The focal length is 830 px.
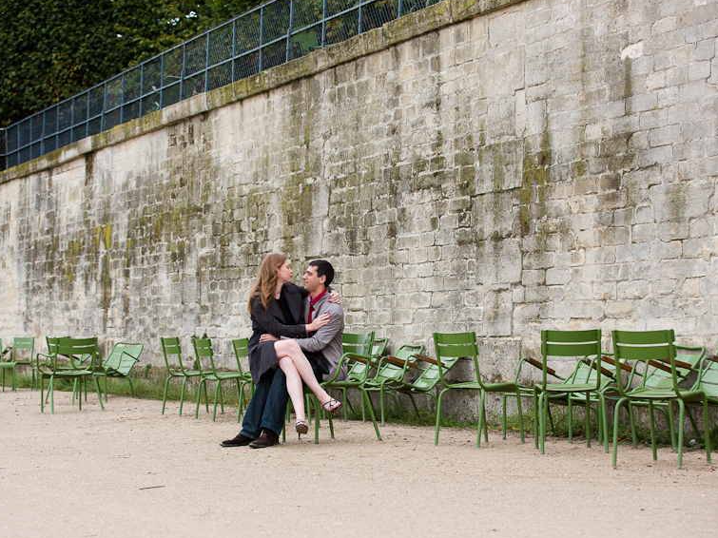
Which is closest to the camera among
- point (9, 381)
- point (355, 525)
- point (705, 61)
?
point (355, 525)

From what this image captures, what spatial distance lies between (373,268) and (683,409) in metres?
4.60

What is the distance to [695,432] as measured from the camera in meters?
6.07

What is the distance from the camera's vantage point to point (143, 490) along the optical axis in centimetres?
467

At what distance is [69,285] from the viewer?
50.0 ft

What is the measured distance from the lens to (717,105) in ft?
21.0

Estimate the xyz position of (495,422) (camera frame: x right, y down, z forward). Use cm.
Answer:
(127, 143, 772)

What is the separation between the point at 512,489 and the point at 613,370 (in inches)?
101

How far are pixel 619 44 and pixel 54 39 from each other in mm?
16392

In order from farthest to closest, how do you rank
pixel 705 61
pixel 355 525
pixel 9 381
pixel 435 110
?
1. pixel 9 381
2. pixel 435 110
3. pixel 705 61
4. pixel 355 525

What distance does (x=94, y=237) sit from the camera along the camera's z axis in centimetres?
1463

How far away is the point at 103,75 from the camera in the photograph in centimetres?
1986

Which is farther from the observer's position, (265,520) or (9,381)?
(9,381)

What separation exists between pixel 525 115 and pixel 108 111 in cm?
955

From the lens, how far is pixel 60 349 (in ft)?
33.0

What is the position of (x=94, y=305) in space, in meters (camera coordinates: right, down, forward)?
(-4.65, 0.64, 14.48)

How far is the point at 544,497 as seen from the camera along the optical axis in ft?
14.1

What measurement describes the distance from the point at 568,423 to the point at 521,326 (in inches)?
45.4

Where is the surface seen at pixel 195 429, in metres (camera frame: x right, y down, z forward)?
(-1.51, 1.48, 7.61)

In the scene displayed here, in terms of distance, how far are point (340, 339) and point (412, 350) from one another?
2160mm

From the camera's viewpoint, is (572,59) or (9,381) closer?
(572,59)

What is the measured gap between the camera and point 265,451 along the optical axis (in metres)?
6.00
